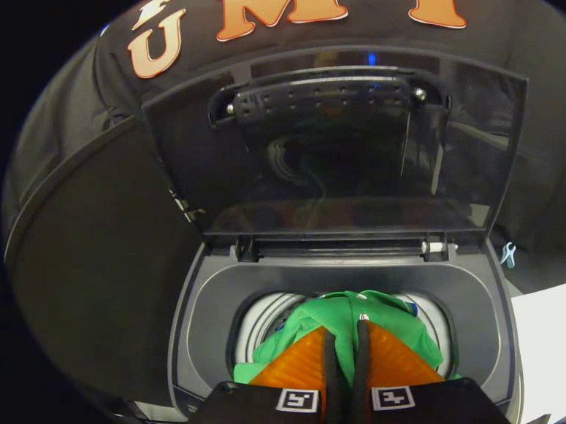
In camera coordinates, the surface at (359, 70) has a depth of 15.9cm.
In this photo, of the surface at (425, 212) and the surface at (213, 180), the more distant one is the surface at (213, 180).
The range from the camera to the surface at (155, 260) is 30.3cm.
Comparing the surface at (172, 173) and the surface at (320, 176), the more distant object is the surface at (172, 173).
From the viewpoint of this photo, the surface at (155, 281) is 29.8cm away.
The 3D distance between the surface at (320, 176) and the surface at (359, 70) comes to 12.6cm.
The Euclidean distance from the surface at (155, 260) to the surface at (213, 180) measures 15.6cm.
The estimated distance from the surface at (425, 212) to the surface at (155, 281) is 36.9cm.
